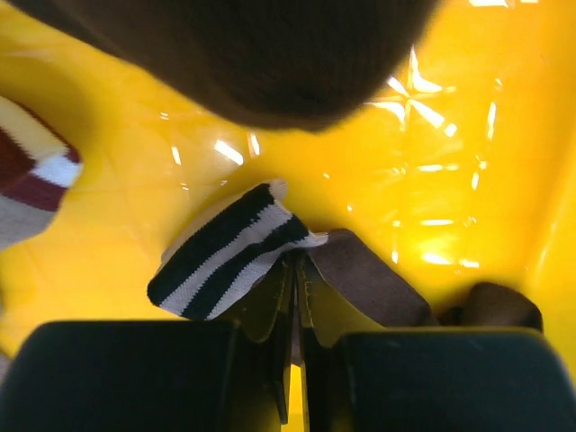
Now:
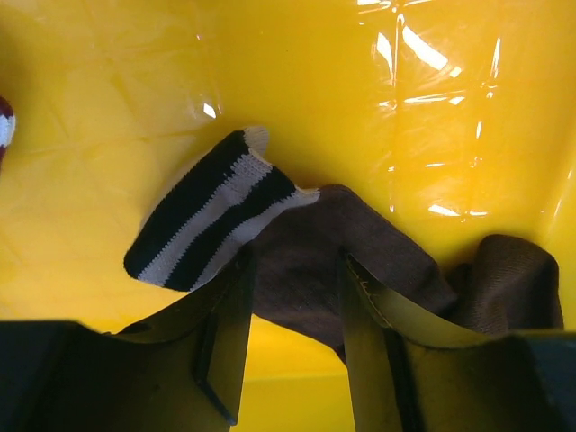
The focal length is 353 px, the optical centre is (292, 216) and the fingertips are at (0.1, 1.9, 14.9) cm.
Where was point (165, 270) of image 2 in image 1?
[184, 299]
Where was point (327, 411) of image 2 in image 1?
out of view
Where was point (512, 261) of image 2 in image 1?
[500, 307]
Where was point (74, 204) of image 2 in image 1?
[109, 236]
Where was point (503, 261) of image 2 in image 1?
[492, 306]
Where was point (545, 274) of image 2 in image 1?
[530, 320]
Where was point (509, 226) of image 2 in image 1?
[498, 276]
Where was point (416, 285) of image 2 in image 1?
[409, 325]
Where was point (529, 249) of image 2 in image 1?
[515, 297]
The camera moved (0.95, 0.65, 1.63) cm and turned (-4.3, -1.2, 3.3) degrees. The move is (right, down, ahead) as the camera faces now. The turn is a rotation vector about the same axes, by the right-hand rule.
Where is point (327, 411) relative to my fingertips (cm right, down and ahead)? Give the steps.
Match in image 1: out of view, so can't triangulate
Depth ≈ 19.3 cm
Right of the camera = (x - centre x) * depth / focal length = (327 - 292) * 19.3 / 353 = 1.9 cm
Down from the camera = (y - centre y) * depth / focal length = (411 - 216) * 19.3 / 353 = 10.7 cm
Offset = (right, down, depth) - fingertips = (1.9, 10.7, 19.3) - (0.1, 1.9, 14.9) = (1.8, 8.8, 4.4) cm
If I closed now, would that point be between the fingertips? no
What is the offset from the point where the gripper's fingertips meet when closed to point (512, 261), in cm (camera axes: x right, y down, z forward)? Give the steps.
Match in image 1: (500, 307)
Lens distortion: small
Without the rotation = (500, 307) rotated by (4.3, 1.2, -3.3) degrees = (511, 268)
Shift in y = 268 - 261 = 7 px, too small to triangulate
Depth ≈ 13.4 cm
Right of the camera = (x - centre x) * depth / focal length = (512 - 292) * 13.4 / 353 = 8.4 cm
Down from the camera = (y - centre y) * depth / focal length = (261 - 216) * 13.4 / 353 = 1.7 cm
Offset = (right, down, depth) - fingertips = (8.4, 1.7, 13.4) - (0.1, 1.9, 14.9) = (8.3, -0.2, -1.5) cm
If I closed now, would that point be between the fingertips? no
